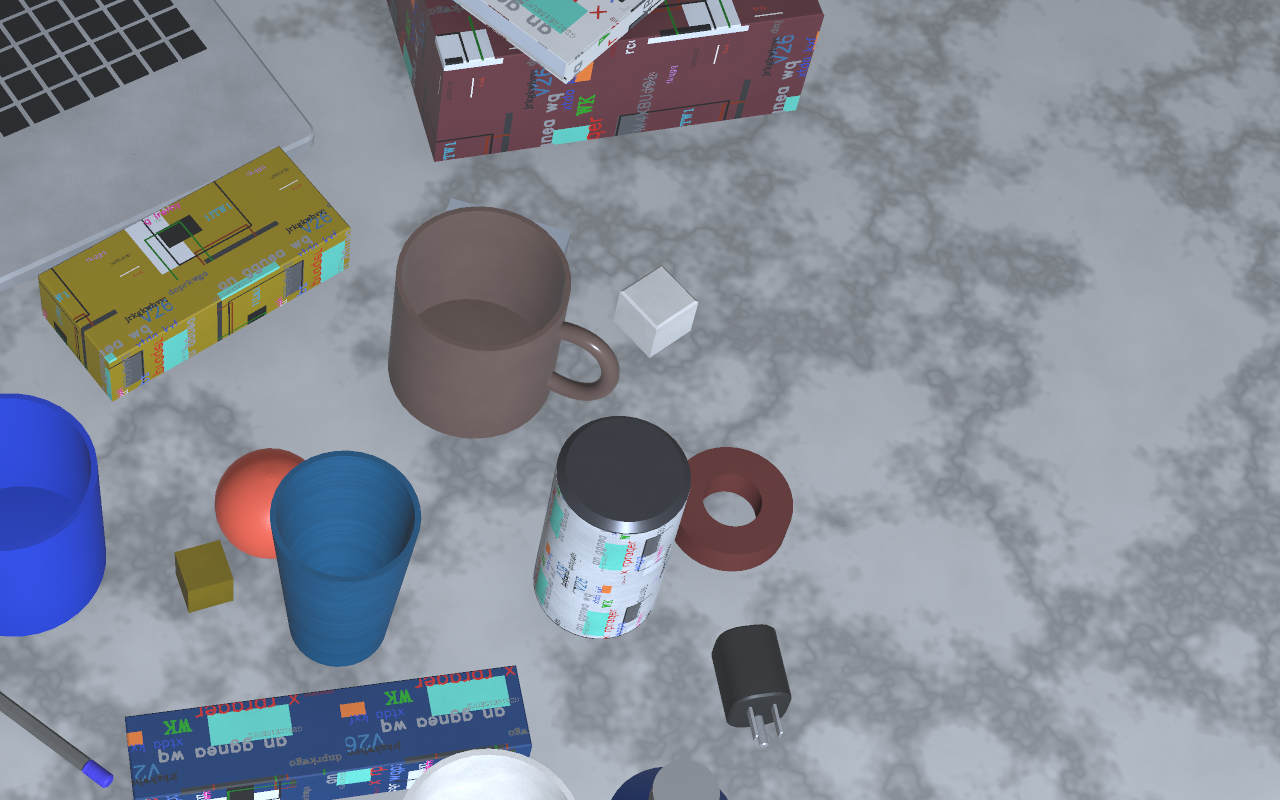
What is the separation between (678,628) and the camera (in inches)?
50.90

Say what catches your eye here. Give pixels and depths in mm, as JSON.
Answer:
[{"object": "cup", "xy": [344, 538], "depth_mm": 1245}]

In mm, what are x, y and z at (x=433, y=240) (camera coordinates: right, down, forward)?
(-110, -85, 1316)

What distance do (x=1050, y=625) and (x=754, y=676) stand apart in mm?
183

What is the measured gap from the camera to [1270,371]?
1.43 metres

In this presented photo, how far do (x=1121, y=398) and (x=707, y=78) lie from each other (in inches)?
11.85

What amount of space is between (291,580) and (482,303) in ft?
0.84

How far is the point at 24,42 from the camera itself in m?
1.42

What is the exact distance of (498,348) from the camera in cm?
126.5

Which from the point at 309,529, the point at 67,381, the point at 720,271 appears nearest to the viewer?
the point at 309,529

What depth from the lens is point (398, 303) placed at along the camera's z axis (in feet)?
4.21

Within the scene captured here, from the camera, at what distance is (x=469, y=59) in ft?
4.46

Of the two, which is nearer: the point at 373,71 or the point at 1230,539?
the point at 1230,539

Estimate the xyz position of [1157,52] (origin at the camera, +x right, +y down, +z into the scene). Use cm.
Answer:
(32.5, -21.8, 155.3)

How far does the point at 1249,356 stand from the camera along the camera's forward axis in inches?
56.58

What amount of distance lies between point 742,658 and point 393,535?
0.612 ft

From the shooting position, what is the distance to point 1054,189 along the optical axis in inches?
58.40
